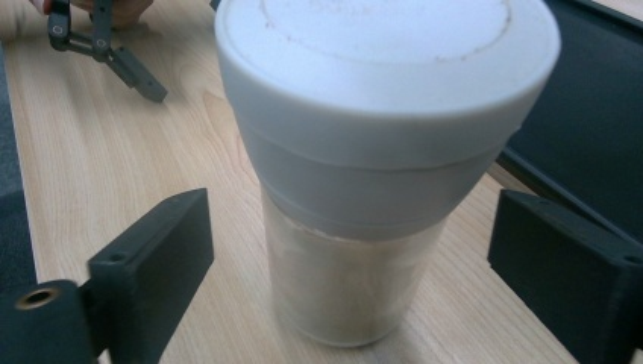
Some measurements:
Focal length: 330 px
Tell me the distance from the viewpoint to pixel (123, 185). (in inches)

6 in or so.

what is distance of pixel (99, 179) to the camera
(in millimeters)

Close to 151 mm.

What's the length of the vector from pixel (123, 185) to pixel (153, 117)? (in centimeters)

4 cm

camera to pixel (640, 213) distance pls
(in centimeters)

Depth: 13 cm.

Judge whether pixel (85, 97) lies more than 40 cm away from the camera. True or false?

false

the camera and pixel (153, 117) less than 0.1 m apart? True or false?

false

